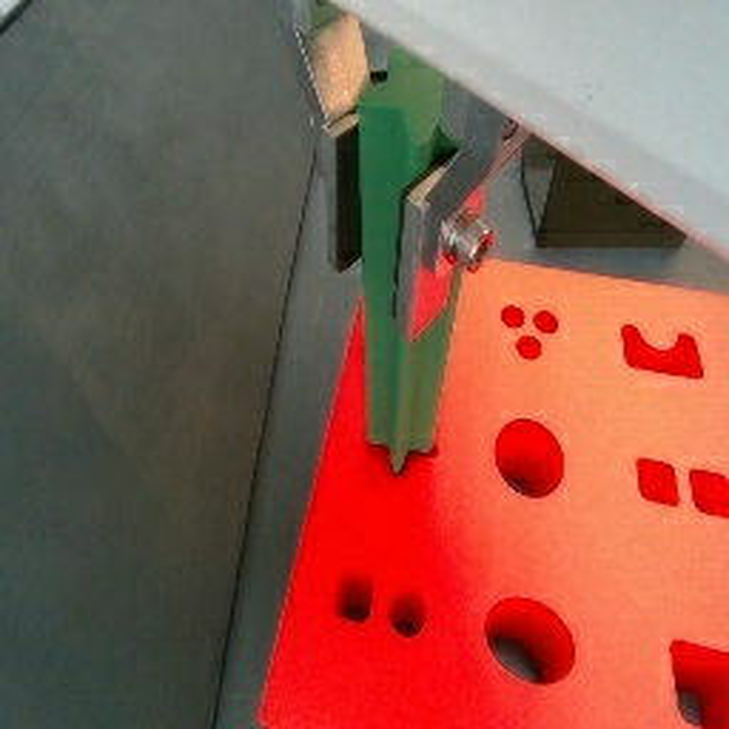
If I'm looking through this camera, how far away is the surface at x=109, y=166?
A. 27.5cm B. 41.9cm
A. 27.5cm
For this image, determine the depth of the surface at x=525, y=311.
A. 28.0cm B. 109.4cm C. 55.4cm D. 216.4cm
A. 28.0cm
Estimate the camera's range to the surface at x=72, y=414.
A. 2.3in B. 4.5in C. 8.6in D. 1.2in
C. 8.6in
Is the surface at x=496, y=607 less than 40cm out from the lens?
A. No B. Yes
B. Yes
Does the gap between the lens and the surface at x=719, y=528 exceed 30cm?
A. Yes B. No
B. No
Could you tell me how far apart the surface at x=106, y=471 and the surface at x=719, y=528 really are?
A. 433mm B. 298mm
B. 298mm
